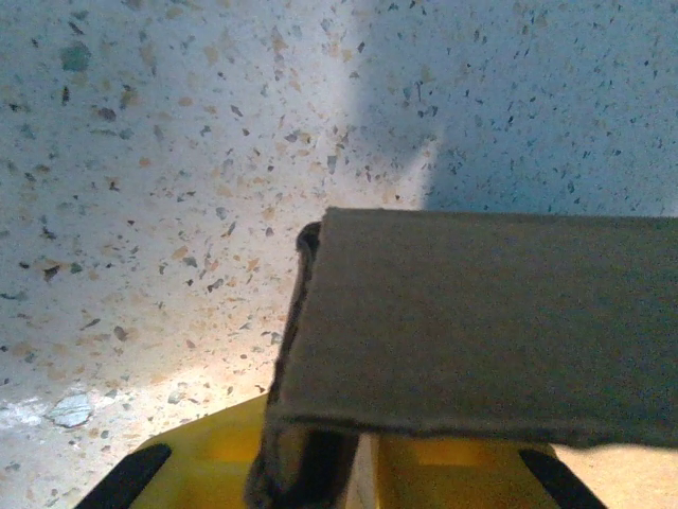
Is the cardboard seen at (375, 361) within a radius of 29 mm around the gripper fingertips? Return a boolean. false
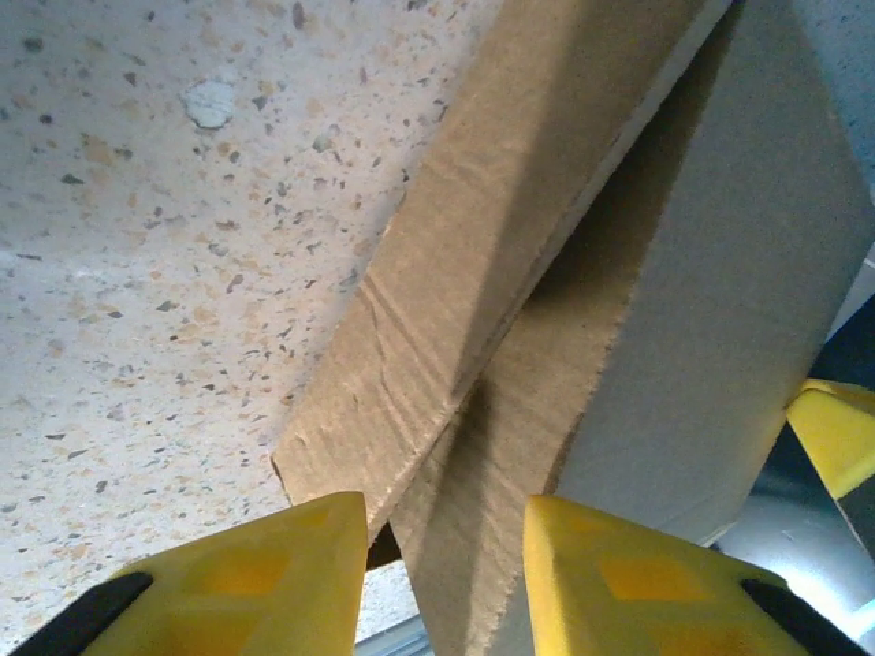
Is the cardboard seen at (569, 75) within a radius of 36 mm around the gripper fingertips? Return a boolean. false
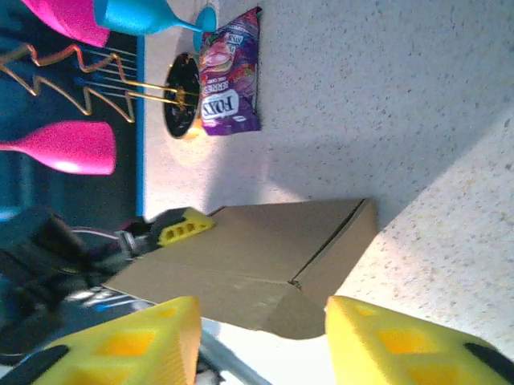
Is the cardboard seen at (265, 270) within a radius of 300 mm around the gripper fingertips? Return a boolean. true
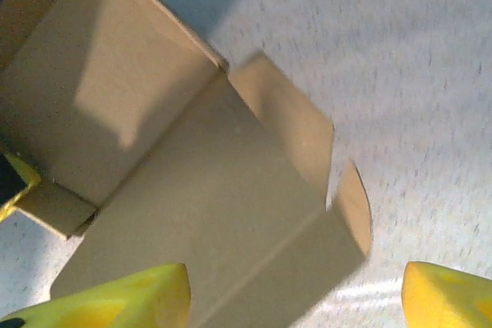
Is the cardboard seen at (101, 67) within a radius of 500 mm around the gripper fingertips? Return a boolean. true
